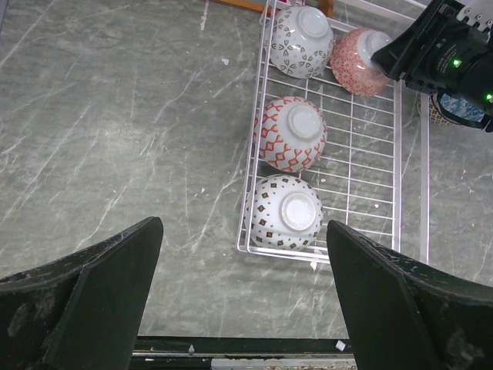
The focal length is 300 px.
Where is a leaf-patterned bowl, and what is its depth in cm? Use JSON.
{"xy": [302, 45], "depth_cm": 43.9}
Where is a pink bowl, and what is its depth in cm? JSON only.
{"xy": [355, 71], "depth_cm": 47.6}
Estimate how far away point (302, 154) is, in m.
0.418
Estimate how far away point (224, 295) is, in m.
0.443
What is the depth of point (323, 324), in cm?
47.5
